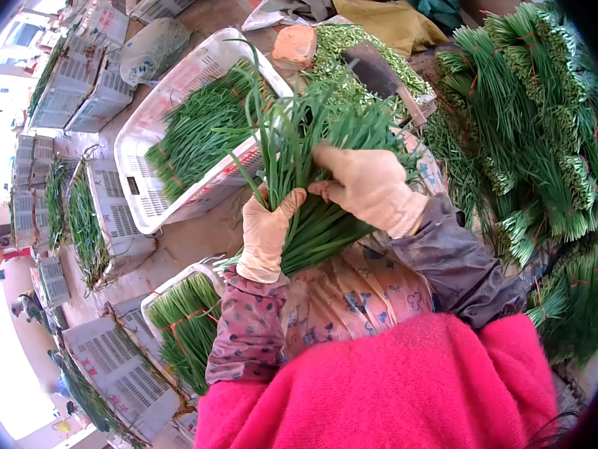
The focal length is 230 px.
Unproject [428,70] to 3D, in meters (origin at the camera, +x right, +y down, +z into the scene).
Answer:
(0.565, -0.657, 0.701)

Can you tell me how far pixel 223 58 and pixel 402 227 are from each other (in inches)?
33.36

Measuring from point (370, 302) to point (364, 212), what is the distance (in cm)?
12.8

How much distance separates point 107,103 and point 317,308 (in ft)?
5.730

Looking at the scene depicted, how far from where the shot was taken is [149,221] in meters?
0.676

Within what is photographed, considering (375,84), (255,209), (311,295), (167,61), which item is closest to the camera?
(255,209)

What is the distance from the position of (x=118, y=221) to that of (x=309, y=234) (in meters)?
1.082

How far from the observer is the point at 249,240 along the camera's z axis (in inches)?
11.64

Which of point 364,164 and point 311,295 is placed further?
point 311,295

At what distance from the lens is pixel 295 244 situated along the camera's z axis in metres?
0.350

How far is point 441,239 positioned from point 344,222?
0.147 m

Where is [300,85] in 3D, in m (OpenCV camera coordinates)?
(0.010, -0.408, 0.587)

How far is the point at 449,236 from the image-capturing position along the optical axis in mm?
222

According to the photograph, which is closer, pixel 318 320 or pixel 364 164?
pixel 364 164

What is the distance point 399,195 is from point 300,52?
54.3 cm

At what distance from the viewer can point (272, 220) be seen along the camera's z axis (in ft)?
0.945

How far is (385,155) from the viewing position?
0.822 ft

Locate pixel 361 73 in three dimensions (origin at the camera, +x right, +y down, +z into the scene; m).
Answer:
(0.180, -0.419, 0.520)

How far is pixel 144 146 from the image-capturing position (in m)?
0.840

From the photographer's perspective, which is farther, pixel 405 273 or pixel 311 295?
pixel 311 295

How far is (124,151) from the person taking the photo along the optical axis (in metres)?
0.727

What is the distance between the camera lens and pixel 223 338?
28.9 centimetres

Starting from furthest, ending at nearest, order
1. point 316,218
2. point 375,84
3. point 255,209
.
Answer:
1. point 375,84
2. point 316,218
3. point 255,209
